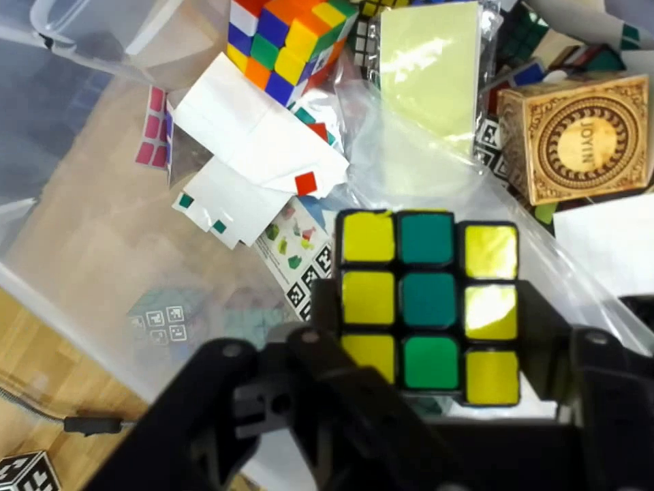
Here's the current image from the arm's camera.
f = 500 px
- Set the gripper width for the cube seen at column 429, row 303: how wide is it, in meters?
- roughly 0.051 m
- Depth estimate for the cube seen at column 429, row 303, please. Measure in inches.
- 5.6 in.
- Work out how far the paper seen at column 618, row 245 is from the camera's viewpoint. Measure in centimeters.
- It's about 26.5 cm away.
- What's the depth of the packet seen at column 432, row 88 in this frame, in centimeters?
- That's 30.6 cm.
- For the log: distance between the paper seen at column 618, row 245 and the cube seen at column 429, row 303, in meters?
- About 0.176 m apart.
